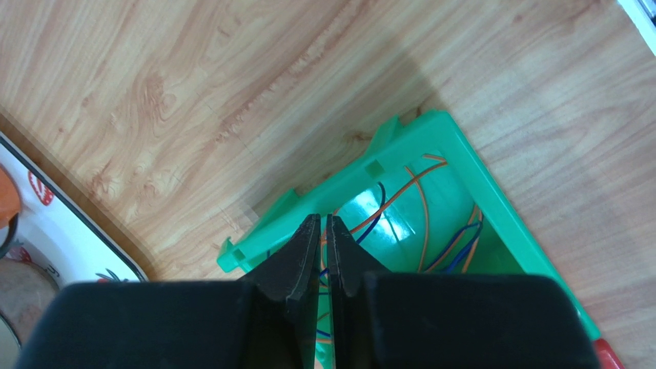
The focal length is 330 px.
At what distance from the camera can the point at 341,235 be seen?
112 millimetres

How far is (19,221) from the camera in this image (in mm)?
344

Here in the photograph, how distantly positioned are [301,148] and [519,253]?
0.145m

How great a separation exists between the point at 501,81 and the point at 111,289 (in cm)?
20.0

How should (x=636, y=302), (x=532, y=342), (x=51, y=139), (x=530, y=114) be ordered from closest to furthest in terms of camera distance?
(x=532, y=342), (x=530, y=114), (x=636, y=302), (x=51, y=139)

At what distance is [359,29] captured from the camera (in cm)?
18.9

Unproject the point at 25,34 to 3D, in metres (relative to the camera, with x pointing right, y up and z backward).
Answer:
(-0.230, 0.115, -0.253)

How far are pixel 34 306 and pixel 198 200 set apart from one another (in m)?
0.225

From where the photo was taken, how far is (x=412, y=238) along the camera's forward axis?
0.751ft

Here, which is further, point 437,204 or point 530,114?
point 437,204

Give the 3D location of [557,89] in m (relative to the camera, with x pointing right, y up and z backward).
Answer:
(0.125, 0.050, -0.175)

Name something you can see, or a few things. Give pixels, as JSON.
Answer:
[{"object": "orange cable", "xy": [400, 192]}]

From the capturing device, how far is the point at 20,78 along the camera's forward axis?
0.272 meters

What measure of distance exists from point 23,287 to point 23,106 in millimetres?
180

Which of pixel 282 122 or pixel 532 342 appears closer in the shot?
pixel 532 342

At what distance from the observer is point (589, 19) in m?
0.160

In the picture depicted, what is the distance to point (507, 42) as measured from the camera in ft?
0.565

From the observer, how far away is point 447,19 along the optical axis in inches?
6.91
